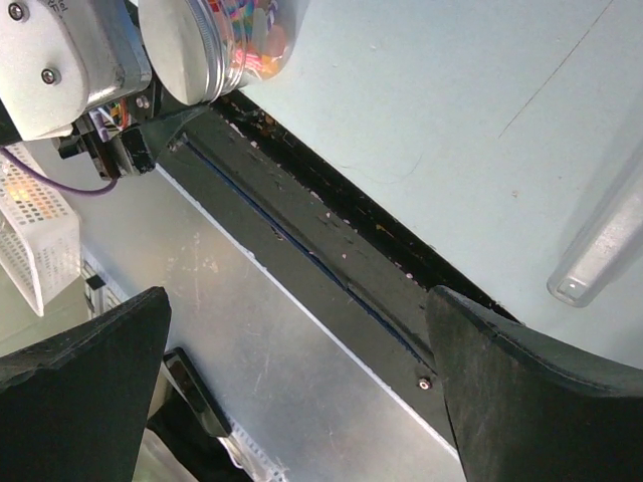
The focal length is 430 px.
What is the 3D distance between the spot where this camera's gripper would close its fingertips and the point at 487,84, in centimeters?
18.2

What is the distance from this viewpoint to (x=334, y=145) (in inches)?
13.24

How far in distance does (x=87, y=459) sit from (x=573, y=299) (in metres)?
0.27

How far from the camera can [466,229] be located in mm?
299

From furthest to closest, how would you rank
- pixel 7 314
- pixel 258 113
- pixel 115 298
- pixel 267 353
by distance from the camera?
1. pixel 7 314
2. pixel 115 298
3. pixel 267 353
4. pixel 258 113

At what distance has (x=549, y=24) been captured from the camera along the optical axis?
8.78 inches

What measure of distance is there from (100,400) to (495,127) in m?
0.25

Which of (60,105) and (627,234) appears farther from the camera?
(627,234)

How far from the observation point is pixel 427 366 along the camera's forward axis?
0.37 meters

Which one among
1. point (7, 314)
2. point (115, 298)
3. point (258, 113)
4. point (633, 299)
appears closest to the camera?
point (633, 299)

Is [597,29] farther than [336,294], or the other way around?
[336,294]

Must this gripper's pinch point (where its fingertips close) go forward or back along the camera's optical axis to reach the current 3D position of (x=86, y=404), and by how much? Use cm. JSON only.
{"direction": "back", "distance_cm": 5.9}

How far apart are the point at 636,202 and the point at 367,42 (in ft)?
0.59

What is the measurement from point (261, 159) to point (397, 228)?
138mm

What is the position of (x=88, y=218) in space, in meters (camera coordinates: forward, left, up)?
(0.713, 0.396, 0.039)

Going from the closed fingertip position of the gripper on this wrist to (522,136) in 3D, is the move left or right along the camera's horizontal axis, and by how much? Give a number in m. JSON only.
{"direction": "right", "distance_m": 0.124}

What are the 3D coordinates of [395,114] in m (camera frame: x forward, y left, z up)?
(0.296, -0.049, 0.085)

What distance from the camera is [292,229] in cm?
40.4

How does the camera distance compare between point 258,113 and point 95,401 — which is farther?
point 258,113

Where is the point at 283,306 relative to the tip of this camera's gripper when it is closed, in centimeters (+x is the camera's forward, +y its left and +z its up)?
(31.2, 3.2, -5.2)

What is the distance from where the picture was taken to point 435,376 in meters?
0.36

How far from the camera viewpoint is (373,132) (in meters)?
0.31

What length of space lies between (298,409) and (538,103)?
1.421 feet

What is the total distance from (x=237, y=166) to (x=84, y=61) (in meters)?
0.28

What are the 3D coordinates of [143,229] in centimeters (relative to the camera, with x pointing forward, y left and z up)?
(60.2, 25.4, 1.6)

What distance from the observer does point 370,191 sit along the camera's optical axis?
33.4 cm

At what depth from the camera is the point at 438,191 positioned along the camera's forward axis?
300 millimetres
